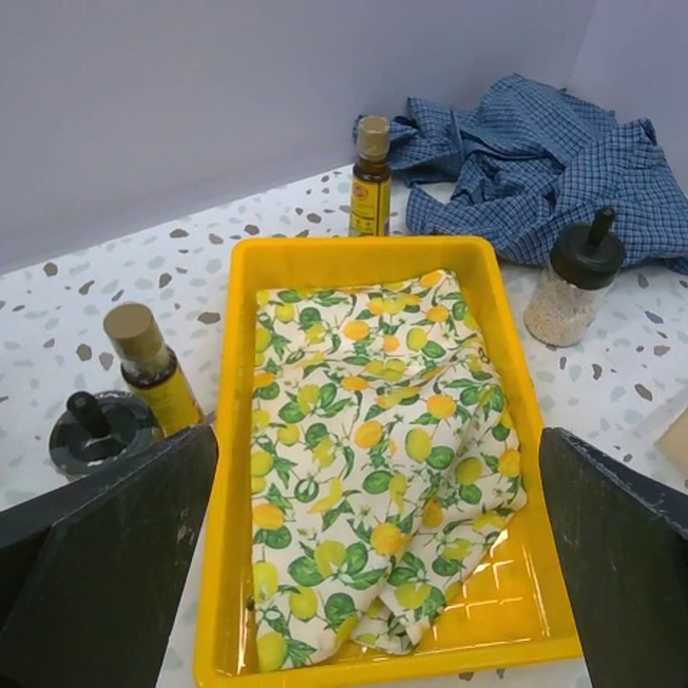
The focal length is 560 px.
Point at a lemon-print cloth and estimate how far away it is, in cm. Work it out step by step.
Position in the image: (387, 480)
Opposite edges: (252, 482), (517, 452)
Size in pixels = sqrt((517 - 252)^2 + (482 - 452)^2) = 267 px
Physical size: about 20.3 cm
Depth = focal length * physical size / size in pixels = 560 * 20.3 / 267 = 42.6 cm
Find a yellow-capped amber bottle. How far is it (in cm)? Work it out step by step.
Position in the image: (371, 187)
Opposite edges: (353, 175), (390, 177)
Size in pixels = sqrt((390 - 353)^2 + (177 - 175)^2) = 37 px
Physical size: about 3.5 cm
Depth = focal length * physical size / size in pixels = 560 * 3.5 / 37 = 53.0 cm
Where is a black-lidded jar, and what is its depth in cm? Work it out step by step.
Position in the image: (588, 254)
Opposite edges: (550, 261), (606, 290)
Size in pixels = sqrt((606 - 550)^2 + (290 - 261)^2) = 63 px
Physical size: about 5.6 cm
Depth = focal length * physical size / size in pixels = 560 * 5.6 / 63 = 49.8 cm
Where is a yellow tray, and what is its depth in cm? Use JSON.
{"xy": [510, 617], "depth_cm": 39.9}
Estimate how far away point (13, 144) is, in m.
0.507
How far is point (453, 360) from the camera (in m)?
0.474
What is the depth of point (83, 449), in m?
0.332
